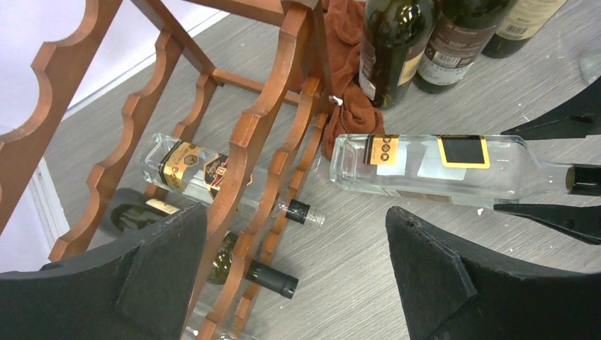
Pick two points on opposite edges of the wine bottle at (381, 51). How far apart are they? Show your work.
Physical size ≈ 6.9 cm
Edge pixels: (360, 49), (422, 55)
Size in the image = √((422 − 360)² + (55 − 49)²) = 62 px
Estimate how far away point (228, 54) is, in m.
0.541
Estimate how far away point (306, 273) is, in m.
0.453
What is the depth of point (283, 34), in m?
0.240
